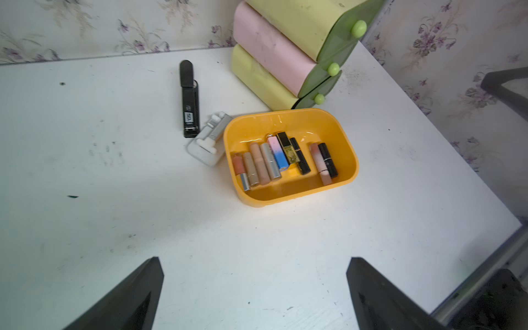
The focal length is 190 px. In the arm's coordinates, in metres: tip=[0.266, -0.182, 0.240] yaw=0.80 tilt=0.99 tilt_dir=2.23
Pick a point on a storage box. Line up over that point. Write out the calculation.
Storage box: pixel (288, 197)
Where the gripper would land: (231, 271)
Error right in the picture: about 0.078 m
Error up in the picture: about 0.095 m
Picture right, in the arm's axes = (cos(yaw), sin(yaw)) = (cos(0.80), sin(0.80)) = (0.697, 0.717)
Picture up, in the arm's axes = (-sin(yaw), cos(yaw)) = (-0.717, 0.697)
Move = error right * picture right + error up * picture up = 0.078 * (0.697, 0.717) + 0.095 * (-0.717, 0.697) = (-0.014, 0.122) m
Target = tip + move = (0.266, -0.182) + (-0.014, 0.122) = (0.252, -0.060) m
Length of the move = sqrt((-0.014)^2 + 0.122^2) = 0.123 m
Lined up before moving (within 0.02 m)? 0.123 >= 0.02, so no
